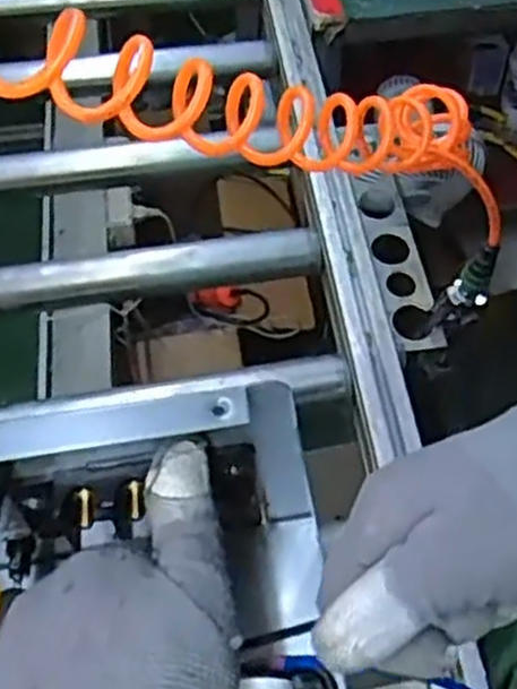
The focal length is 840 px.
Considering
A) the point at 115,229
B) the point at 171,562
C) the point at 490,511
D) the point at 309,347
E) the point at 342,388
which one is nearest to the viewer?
the point at 490,511

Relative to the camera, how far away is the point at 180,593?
0.30 metres

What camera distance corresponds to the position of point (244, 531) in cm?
42.0

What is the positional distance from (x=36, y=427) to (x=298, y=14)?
792 mm

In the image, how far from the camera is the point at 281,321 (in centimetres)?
129.4

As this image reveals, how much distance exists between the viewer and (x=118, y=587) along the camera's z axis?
0.31 metres

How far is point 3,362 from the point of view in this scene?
1566 mm

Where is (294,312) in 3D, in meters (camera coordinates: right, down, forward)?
(0.056, -0.050, 1.285)

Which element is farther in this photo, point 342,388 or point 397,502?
point 342,388

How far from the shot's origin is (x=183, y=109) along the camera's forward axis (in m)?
0.52

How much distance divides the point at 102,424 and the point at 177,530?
0.05 metres

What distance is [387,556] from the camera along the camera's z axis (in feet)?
0.93

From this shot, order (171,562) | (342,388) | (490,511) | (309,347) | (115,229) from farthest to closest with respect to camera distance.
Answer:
1. (309,347)
2. (115,229)
3. (342,388)
4. (171,562)
5. (490,511)

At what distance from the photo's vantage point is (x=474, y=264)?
72.3 cm

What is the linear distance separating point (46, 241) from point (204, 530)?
2.739 ft

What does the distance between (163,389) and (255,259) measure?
162 mm

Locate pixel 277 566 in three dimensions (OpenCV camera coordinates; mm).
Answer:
(10, 103, 420)

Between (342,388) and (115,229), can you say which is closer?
(342,388)

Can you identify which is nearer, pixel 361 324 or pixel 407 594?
pixel 407 594

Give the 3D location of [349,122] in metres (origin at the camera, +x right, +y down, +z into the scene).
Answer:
(0.064, -0.156, 0.577)

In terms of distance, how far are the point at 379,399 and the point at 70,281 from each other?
318mm

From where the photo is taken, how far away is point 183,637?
0.966ft

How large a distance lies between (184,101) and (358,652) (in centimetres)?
35.1
